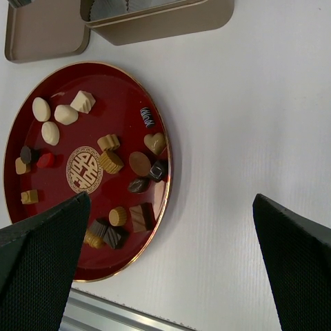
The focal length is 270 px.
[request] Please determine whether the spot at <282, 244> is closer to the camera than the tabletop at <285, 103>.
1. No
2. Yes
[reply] 2. Yes
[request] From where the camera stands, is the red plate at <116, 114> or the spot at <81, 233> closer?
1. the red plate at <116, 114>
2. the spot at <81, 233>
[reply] 2. the spot at <81, 233>
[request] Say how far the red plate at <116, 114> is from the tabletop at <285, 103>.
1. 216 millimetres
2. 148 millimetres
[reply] 1. 216 millimetres
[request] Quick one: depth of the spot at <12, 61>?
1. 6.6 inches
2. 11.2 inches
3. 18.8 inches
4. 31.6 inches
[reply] 3. 18.8 inches
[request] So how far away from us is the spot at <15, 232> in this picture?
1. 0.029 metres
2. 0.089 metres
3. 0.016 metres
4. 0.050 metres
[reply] 2. 0.089 metres
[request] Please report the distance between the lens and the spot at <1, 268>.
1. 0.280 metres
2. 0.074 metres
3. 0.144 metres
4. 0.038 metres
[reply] 2. 0.074 metres
